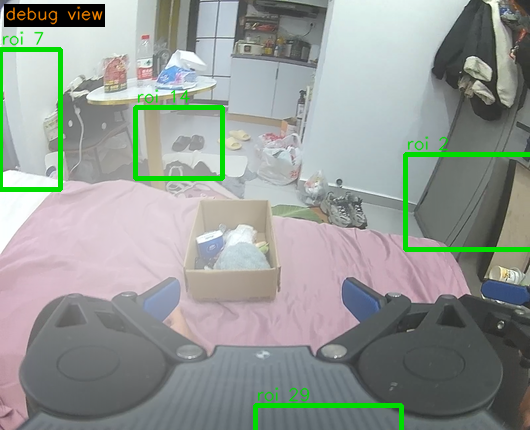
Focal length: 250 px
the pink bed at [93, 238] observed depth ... 0.50 m
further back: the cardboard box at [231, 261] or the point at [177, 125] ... the point at [177, 125]
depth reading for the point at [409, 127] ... 1.23 m
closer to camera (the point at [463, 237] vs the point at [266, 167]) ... the point at [463, 237]
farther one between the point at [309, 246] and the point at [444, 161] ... the point at [444, 161]
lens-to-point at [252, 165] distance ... 1.78 m
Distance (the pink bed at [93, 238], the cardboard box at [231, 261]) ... 0.37 m
